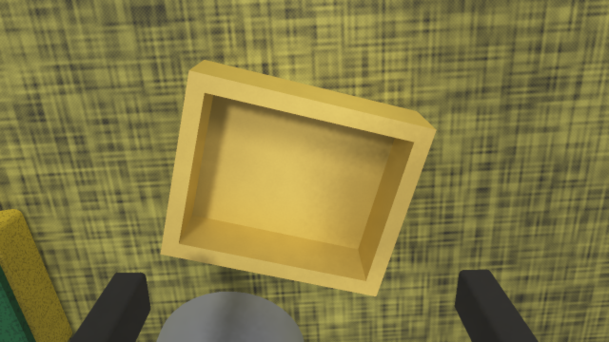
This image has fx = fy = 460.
pixel [419, 263] depth estimate - 22 centimeters
pixel [569, 309] depth estimate - 24 centimeters
the tray near [291, 179] depth estimate - 20 centimeters
pixel [566, 91] depth estimate - 19 centimeters
